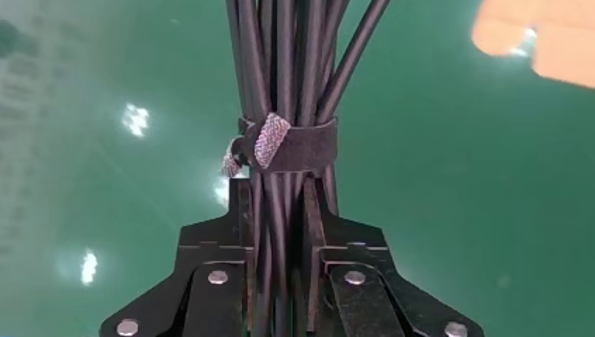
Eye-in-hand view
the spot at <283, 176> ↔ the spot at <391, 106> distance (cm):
54.0
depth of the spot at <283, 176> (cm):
14.6
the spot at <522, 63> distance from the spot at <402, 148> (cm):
14.3
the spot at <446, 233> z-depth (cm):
60.4
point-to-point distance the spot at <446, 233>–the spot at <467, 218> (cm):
2.7
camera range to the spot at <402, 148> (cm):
65.4
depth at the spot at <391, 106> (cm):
67.2
